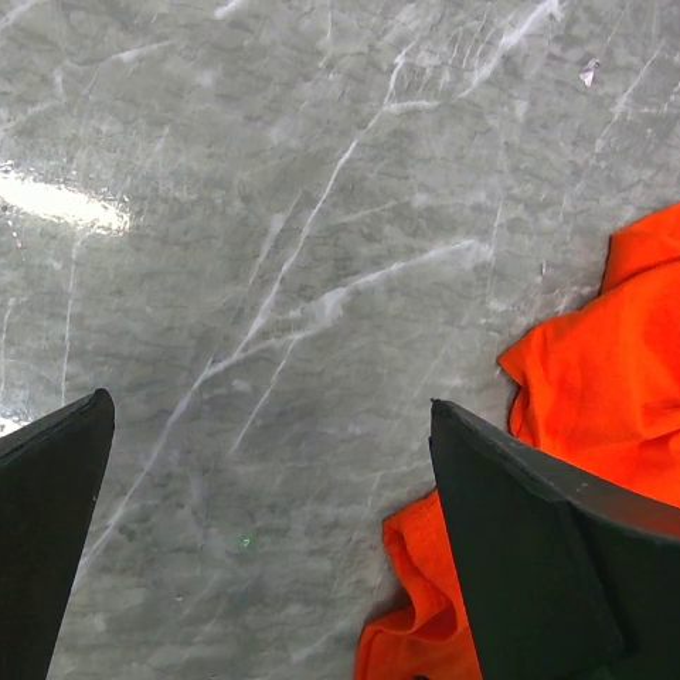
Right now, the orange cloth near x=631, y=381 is 218 millimetres from the gripper tips.
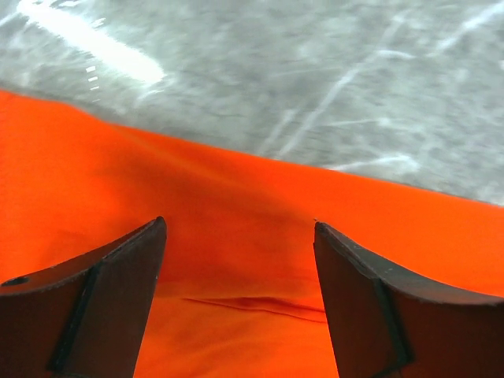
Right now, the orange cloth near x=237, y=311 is 78 millimetres from the gripper tips.
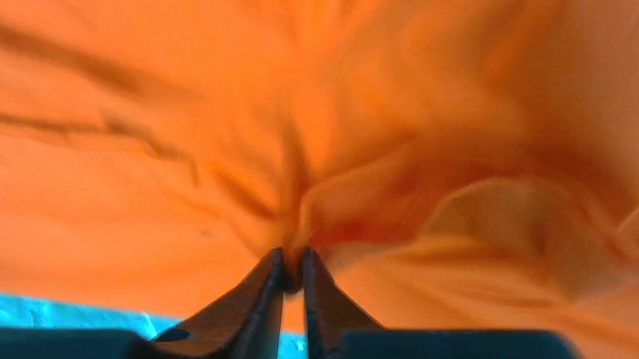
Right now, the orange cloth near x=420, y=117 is 70 millimetres from the gripper tips.
